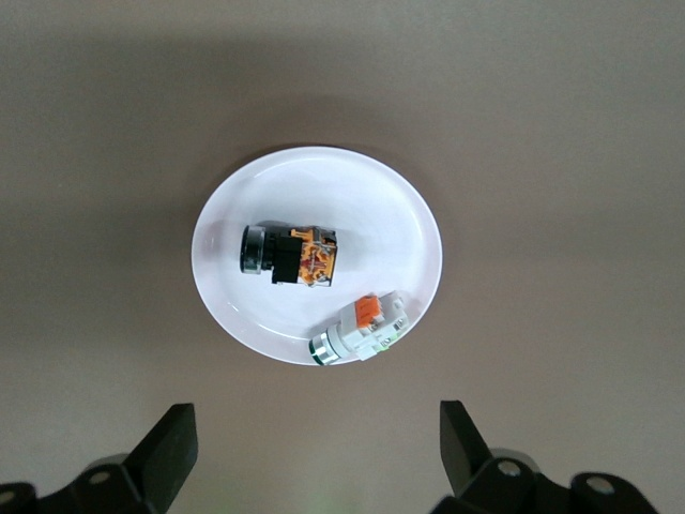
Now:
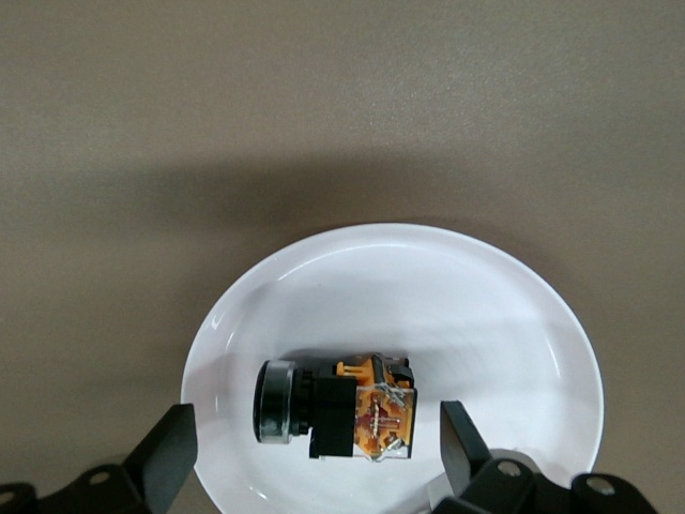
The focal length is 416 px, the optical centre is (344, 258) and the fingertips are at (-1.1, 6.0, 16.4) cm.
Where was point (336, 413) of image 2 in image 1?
[289, 256]
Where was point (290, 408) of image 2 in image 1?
[262, 254]
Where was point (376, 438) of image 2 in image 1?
[311, 274]
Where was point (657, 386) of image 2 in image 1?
[477, 260]
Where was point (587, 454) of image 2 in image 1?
[430, 294]
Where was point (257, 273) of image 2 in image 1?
[243, 171]
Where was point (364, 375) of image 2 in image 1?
[307, 237]
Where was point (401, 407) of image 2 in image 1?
[328, 256]
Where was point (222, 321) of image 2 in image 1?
[219, 200]
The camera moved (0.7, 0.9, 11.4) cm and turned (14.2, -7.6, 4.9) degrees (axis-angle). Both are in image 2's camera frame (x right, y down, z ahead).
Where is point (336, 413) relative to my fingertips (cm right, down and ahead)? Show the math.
In image 1: (289, 256)
Lens distortion: small
Corrected for the turn = (289, 256) rotated by (-14.2, 7.6, -4.9) degrees = (348, 363)
Disparity in y = 363 - 413 = -50 px
Pixels from centre = 363 - 258 = 105 px
Depth = (focal length × move down - pixels from centre × move ahead) / disparity = (416 × 0.9 - 105 × 11.4) / (-50) = (374.4 - 1197) / (-50) = -822.6 / (-50) = 16.5 cm
Right of the camera = (x - centre x) × depth / focal length = (336 - 344) × 16.5 / 416 = -0.3 cm
Down from the camera = (y - centre y) × depth / focal length = (413 - 258) × 16.5 / 416 = 6.1 cm
Offset = (right, down, depth) - fingertips = (-0.3, 6.1, 16.5) - (-1.1, 6.0, 16.4) = (0.8, 0.1, 0.1) cm
Would the fingertips close on that exact spot? yes
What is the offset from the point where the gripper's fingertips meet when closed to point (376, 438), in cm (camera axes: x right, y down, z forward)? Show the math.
In image 1: (311, 274)
Lens distortion: small
Corrected for the turn = (311, 274) rotated by (-14.2, 7.6, -4.9) degrees = (372, 381)
Disparity in y = 381 - 438 = -57 px
Pixels from centre = 381 - 258 = 123 px
Depth = (focal length × move down - pixels from centre × move ahead) / disparity = (416 × 0.9 - 123 × 11.4) / (-57) = (374.4 - 1402.2) / (-57) = -1027.8 / (-57) = 18.0 cm
Right of the camera = (x - centre x) × depth / focal length = (376 - 344) × 18.0 / 416 = 1.4 cm
Down from the camera = (y - centre y) × depth / focal length = (438 - 258) × 18.0 / 416 = 7.8 cm
Offset = (right, down, depth) - fingertips = (1.4, 7.8, 18.0) - (-1.1, 6.0, 16.4) = (2.5, 1.8, 1.6) cm
Would the fingertips close on that exact spot? no
